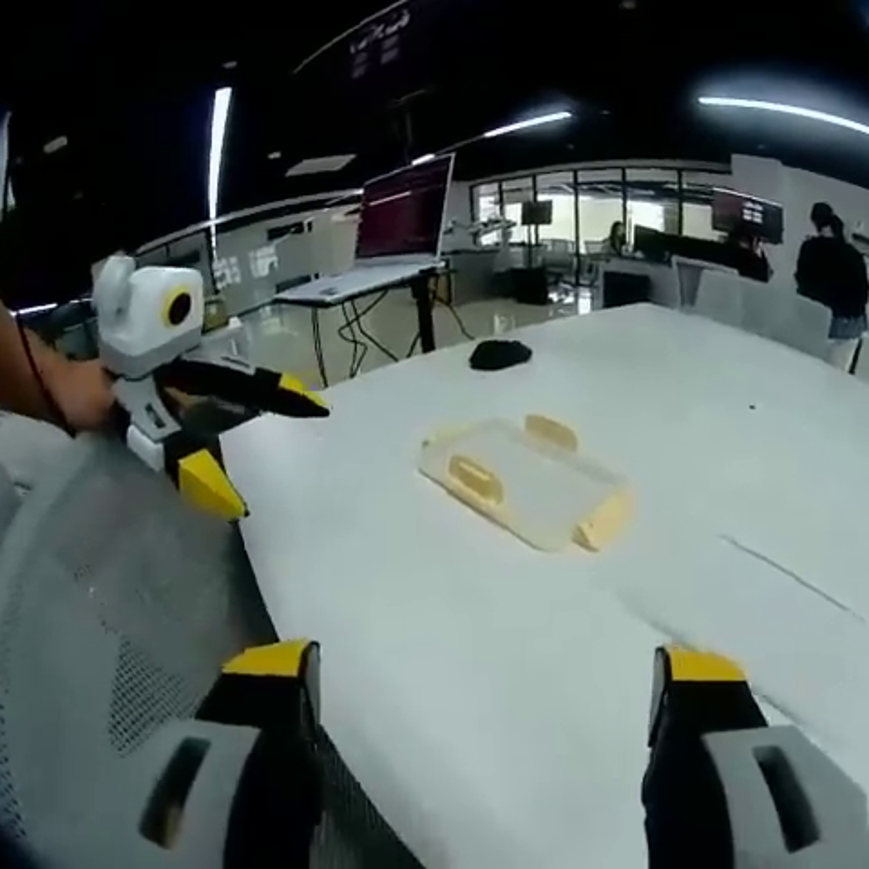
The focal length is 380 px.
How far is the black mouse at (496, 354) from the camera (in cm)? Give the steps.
True size ≈ 9.5 cm
Edges: (471, 354), (531, 354)
Apparent size = 531 - 471 = 60 px
Distance from the camera = focal length * true size / apparent size = 380 * 9.5 / 60 = 60.2 cm
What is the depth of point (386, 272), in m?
0.68
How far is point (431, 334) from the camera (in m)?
0.93
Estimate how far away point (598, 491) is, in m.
0.31
